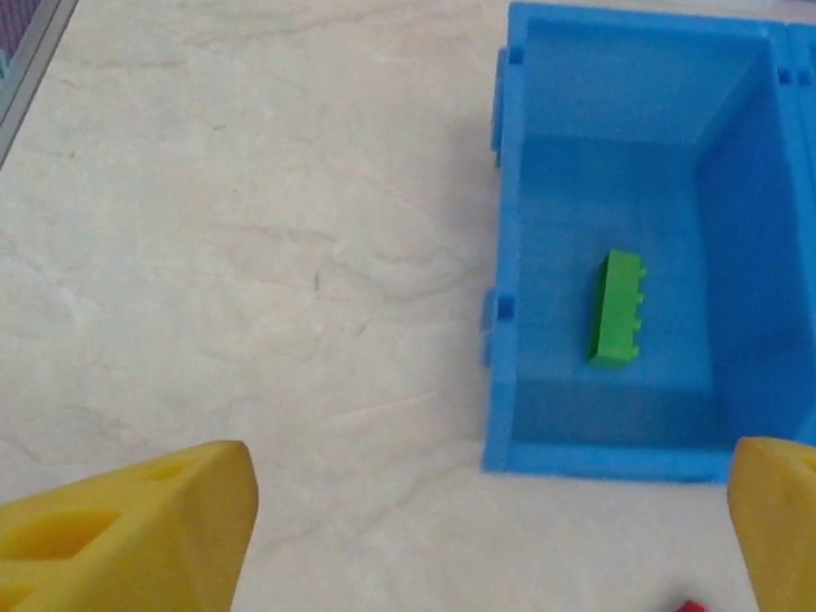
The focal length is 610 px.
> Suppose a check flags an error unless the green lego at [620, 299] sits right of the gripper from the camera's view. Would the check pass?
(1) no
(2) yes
(2) yes
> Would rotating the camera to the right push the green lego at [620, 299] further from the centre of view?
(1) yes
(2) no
(2) no
